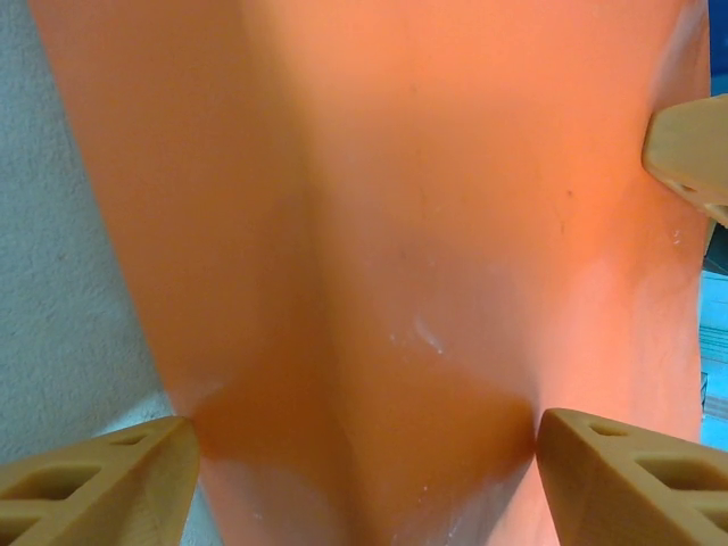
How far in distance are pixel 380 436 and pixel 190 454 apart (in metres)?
0.048

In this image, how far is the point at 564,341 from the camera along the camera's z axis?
4.10 inches

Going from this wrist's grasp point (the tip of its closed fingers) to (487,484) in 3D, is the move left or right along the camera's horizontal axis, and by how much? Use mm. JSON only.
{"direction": "right", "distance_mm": 24}

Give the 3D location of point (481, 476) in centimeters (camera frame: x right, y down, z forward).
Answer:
(2.4, 4.0, 8.5)

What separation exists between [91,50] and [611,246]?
4.85 inches

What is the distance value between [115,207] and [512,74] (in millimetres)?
78

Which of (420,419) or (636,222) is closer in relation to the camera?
(420,419)

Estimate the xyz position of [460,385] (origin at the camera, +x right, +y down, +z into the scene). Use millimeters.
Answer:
(18, 20, 78)

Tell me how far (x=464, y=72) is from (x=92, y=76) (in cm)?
6.1

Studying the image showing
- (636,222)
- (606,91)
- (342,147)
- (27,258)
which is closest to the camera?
(342,147)

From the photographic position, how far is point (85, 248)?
91mm

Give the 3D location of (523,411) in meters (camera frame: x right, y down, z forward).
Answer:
(0.035, 0.030, 0.094)

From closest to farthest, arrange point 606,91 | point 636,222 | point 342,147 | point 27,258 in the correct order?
1. point 342,147
2. point 27,258
3. point 606,91
4. point 636,222

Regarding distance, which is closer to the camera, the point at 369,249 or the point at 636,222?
the point at 369,249

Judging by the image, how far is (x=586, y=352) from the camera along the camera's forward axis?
4.43 inches

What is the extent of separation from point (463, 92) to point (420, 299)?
0.111 ft

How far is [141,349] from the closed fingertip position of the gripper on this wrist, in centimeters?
5.4

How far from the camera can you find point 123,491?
0.222 ft

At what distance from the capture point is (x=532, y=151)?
8.7 centimetres

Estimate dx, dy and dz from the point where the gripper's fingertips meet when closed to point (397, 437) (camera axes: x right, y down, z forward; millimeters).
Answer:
(5, -9, -26)

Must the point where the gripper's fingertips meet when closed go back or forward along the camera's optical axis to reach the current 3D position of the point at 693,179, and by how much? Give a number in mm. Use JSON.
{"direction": "forward", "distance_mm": 19}

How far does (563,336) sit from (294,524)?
7.1 centimetres

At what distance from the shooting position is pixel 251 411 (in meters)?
0.078

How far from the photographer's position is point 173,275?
0.080 m

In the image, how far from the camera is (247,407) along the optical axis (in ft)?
0.257

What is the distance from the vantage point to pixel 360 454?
65 millimetres
